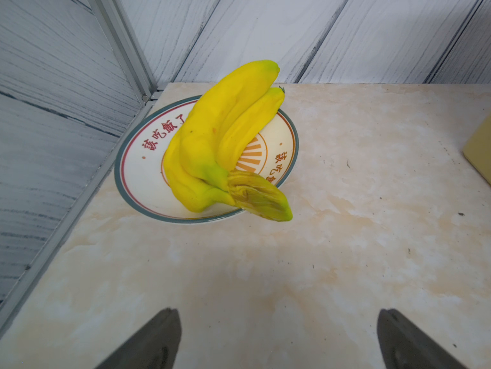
(1) Where is the banana at [256, 116] vertically relative to where my hand is pointing, in the wrist camera image in centimeters?
Solution: up: 5.0 cm
(2) Horizontal and vertical move so the jaws point at the plate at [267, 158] in centimeters?
Solution: left: 0.4 cm, up: 1.0 cm
(3) Does the banana at [256, 116] appear on the right-hand side relative to the gripper?
Solution: no
(4) Still short of the banana at [256, 116] after the jaws advance 8 cm straight ahead?
Solution: yes
